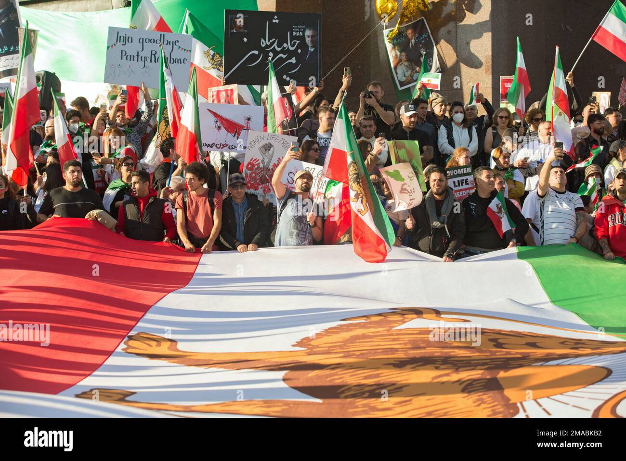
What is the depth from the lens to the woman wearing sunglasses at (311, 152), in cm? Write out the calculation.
Opposite edges: (310, 139), (311, 163)
Real size parallel to the image plane ~ 28.5 cm
Size in pixels = sqrt((311 - 310)**2 + (163 - 139)**2) = 24 px
Focal length ~ 770 px
Distance from the camera = focal length * real size / size in pixels = 770 * 28.5 / 24 = 914.4 cm
